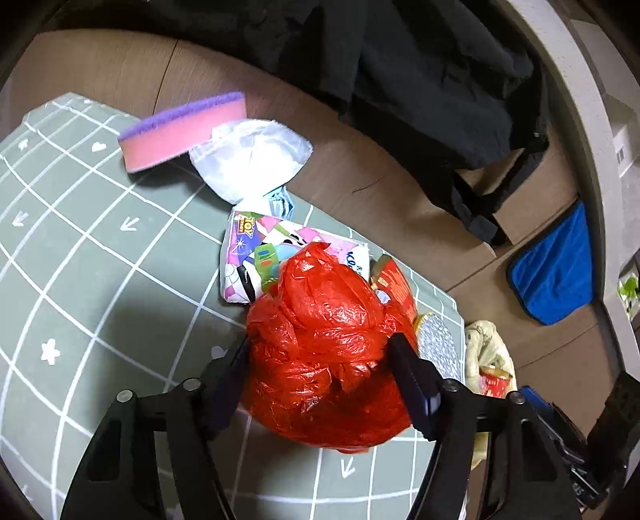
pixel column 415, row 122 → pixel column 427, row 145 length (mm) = 20
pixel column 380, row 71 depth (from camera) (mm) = 132
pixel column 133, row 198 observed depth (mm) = 134
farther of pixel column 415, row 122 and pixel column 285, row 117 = pixel column 285, row 117
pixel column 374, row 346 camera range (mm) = 100
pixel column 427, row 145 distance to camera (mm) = 159
